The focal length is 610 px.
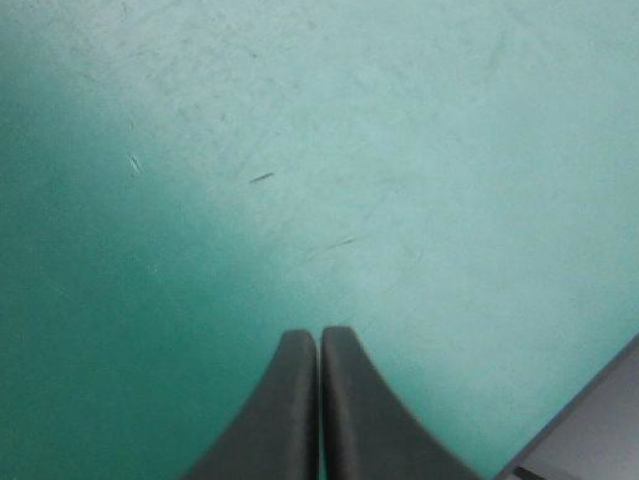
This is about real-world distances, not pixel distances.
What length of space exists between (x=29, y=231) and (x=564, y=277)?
0.610ft

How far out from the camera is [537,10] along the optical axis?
221 mm

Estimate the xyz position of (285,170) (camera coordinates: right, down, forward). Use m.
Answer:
(-0.012, -0.025, 0.219)

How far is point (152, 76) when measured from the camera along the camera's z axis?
234 mm

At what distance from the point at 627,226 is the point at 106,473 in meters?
0.18

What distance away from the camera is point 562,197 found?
0.21 metres

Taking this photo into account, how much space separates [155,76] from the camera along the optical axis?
0.766ft

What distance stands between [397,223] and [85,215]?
113 millimetres

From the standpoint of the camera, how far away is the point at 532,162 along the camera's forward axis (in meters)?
0.21

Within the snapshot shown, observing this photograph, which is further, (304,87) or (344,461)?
(304,87)

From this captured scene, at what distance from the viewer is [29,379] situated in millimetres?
211

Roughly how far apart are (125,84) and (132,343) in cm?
9.8

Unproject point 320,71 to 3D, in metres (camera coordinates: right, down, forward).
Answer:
(0.000, -0.062, 0.226)

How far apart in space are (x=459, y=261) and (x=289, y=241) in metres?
0.06

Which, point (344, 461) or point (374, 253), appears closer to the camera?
point (344, 461)

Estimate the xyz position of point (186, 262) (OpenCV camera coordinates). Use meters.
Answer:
(-0.047, 0.008, 0.215)

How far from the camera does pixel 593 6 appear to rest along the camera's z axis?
0.22 metres

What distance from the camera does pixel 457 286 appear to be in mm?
203

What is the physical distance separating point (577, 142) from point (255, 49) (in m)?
0.12

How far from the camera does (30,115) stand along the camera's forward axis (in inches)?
9.25

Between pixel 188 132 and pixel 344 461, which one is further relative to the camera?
pixel 188 132
